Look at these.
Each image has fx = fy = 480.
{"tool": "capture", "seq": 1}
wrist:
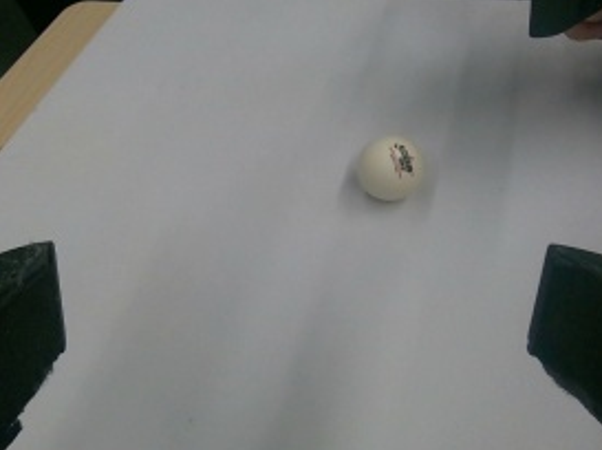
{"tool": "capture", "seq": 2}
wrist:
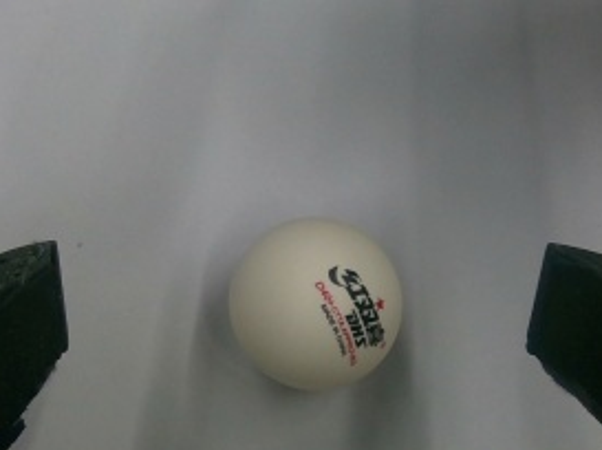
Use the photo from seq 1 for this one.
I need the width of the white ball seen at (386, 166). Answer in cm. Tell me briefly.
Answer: About 3.8 centimetres across.
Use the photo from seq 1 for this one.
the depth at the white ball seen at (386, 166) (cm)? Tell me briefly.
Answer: Roughly 27.7 centimetres from the viewpoint.
